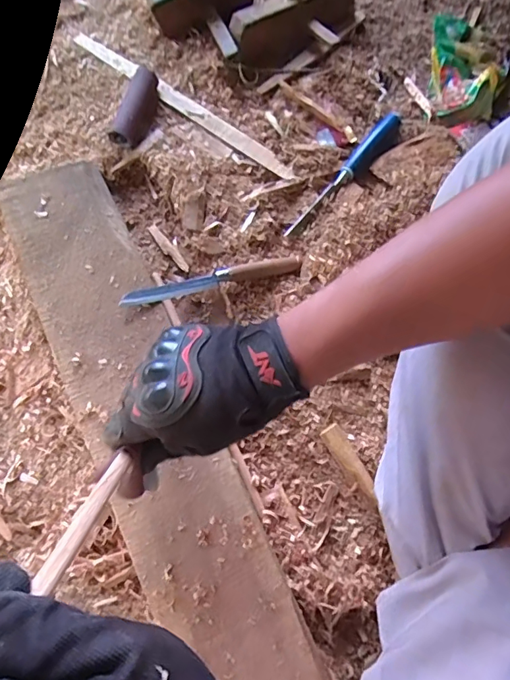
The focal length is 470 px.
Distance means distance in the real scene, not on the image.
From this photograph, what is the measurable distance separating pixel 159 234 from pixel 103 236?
0.080m

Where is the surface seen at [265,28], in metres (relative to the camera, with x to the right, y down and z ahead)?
(0.015, -0.420, 0.631)

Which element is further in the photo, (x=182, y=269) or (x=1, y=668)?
(x=182, y=269)

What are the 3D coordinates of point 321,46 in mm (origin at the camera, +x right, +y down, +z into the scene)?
(91, -401, 640)

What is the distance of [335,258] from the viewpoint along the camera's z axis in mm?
567

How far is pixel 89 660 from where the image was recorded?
0.184 m

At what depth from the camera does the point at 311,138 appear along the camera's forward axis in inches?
24.16

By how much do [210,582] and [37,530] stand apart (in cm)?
20.6

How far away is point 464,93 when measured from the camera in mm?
624

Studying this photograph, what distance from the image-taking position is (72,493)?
50.3cm

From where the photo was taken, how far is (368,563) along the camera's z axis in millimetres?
486

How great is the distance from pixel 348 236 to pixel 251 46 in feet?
0.985

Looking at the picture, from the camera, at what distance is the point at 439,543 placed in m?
0.410

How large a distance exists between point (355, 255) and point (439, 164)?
0.162m

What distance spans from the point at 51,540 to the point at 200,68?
2.001ft

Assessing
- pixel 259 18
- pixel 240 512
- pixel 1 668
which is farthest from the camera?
pixel 259 18

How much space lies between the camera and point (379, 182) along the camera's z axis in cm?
60.3

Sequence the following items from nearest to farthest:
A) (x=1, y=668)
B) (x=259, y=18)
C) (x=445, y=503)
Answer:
(x=1, y=668)
(x=445, y=503)
(x=259, y=18)

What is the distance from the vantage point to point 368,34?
68.9 centimetres

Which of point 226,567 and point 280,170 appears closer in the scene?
point 226,567

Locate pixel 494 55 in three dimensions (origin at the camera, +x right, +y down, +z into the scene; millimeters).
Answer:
(336, -400, 657)

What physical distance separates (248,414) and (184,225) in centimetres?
31.6

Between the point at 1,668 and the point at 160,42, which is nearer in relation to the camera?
the point at 1,668
